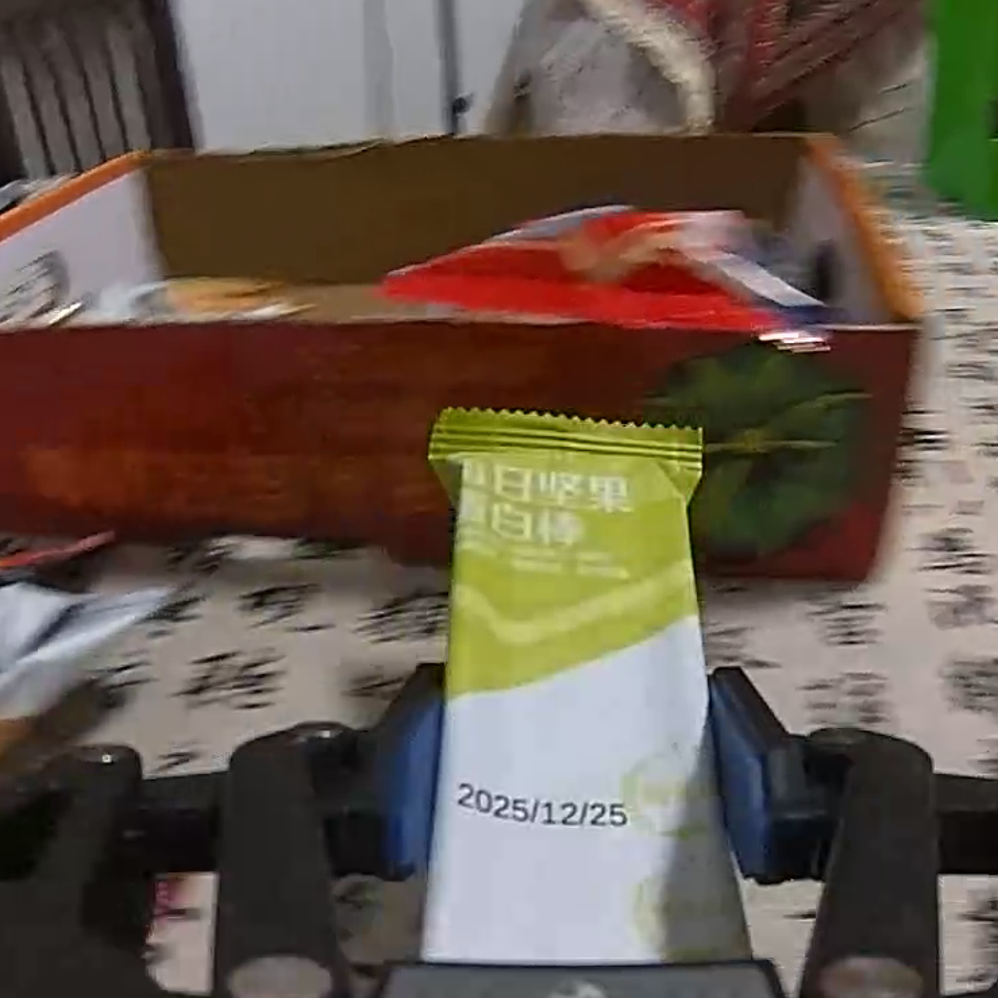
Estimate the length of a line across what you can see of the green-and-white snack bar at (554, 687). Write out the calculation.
Actual span: about 3.6 cm
Edges: (442, 687), (706, 687)
Apparent span = 706 - 442 = 264 px
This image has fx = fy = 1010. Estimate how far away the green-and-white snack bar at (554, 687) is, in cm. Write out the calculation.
Distance from the camera = focal length * actual span / apparent span = 1010 * 3.6 / 264 = 13.8 cm
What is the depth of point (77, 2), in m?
0.98
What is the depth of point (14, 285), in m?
0.36
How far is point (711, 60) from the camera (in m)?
1.09
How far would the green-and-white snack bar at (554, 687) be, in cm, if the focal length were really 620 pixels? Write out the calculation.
Distance from the camera = focal length * actual span / apparent span = 620 * 3.6 / 264 = 8.5 cm
